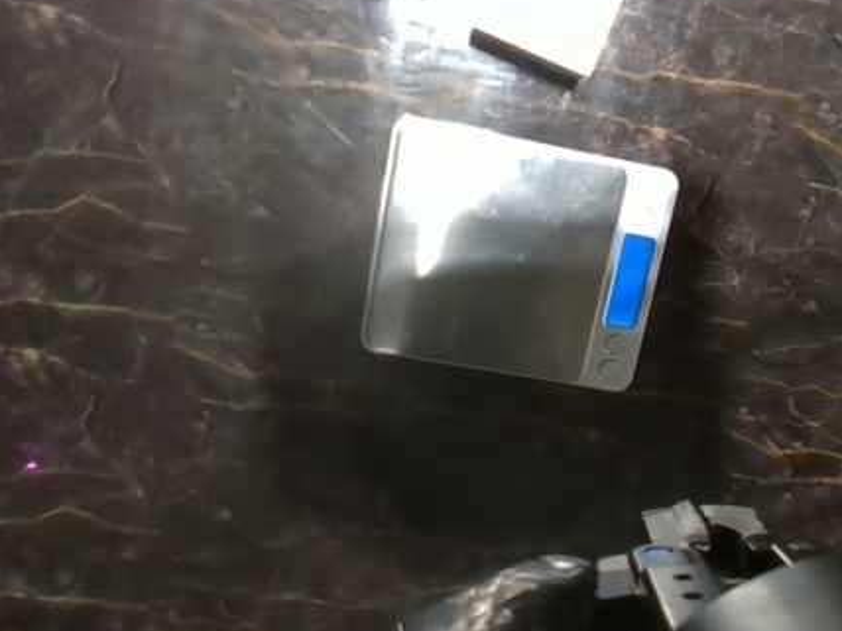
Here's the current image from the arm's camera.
- the scale at 522,250 - width: 12.8 centimetres.
